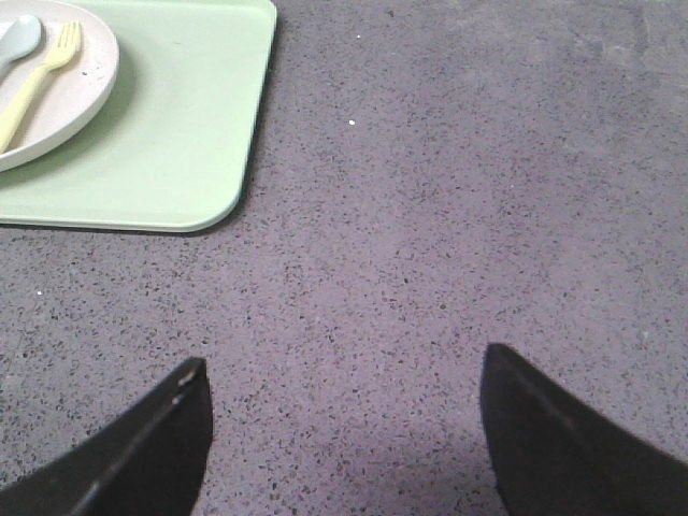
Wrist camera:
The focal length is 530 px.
Question: gripper-frame offset to the fork?
Answer: left by 228 millimetres, up by 71 millimetres, forward by 365 millimetres

Question: gripper-frame offset to the speckled cream-white round plate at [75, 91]?
Answer: left by 210 millimetres, up by 37 millimetres, forward by 329 millimetres

